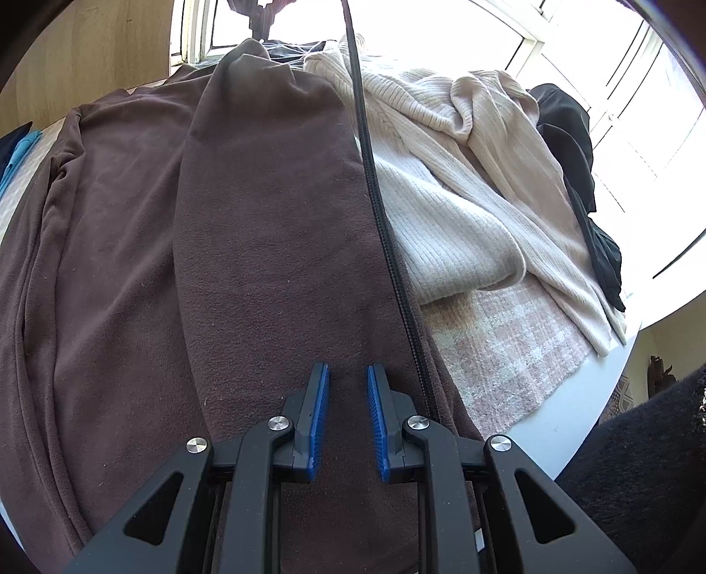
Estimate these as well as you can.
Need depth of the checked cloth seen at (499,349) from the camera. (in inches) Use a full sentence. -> The range from the camera to the checked cloth seen at (499,349) is 8.5 in.
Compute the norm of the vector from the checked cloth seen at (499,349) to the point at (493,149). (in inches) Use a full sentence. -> As the crow flies, the checked cloth seen at (499,349) to the point at (493,149) is 9.9 in.
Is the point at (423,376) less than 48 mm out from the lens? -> No.
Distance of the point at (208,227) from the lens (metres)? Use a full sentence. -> Relative to the camera, the point at (208,227) sits at a depth of 0.146 m.
